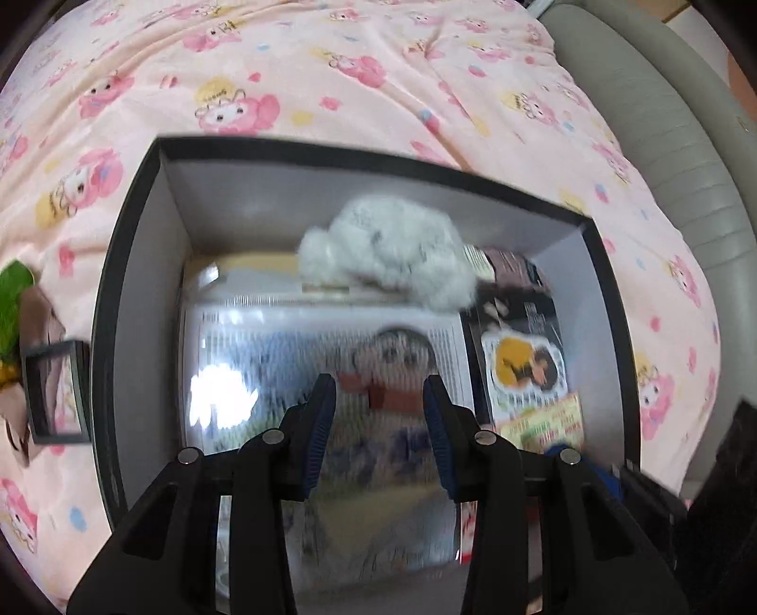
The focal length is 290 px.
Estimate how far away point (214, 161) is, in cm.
10.4
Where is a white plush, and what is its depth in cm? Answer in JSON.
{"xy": [398, 244], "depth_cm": 14.4}
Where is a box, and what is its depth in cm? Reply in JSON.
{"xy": [201, 195], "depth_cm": 11.9}
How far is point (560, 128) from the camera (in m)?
0.30
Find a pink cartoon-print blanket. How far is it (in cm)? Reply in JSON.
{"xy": [461, 84], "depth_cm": 29.0}
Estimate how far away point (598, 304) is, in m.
0.18
